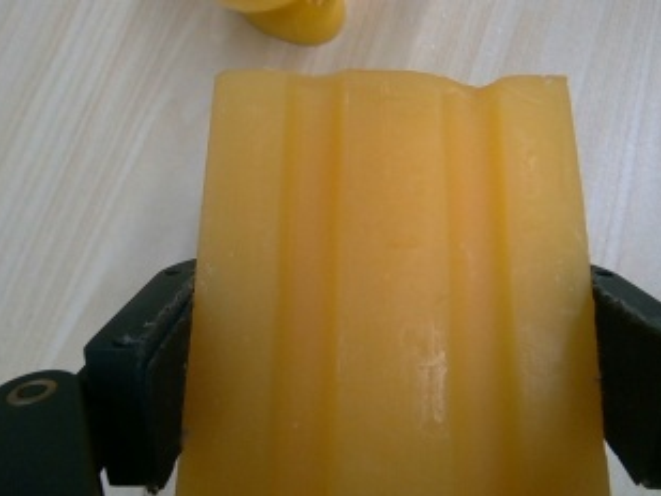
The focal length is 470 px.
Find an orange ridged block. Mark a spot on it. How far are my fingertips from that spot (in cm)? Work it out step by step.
Where the fingertips would meet: pixel (379, 287), depth ≈ 11.4 cm
Orange ridged block: pixel (392, 390), depth ≈ 7.2 cm
Forward = object depth − fingertip depth = 7.2 − 11.4 = -4.2 cm
Right of the fingertips ≈ -0.1 cm
Down from the fingertips ≈ 1.3 cm
Straight-line distance = √(forward² + right² + down²) = √((-4.2)² + (-0.1)² + 1.3²) = 4.4 cm
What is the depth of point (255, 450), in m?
0.072
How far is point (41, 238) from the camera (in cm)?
18.3
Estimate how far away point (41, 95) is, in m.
0.194
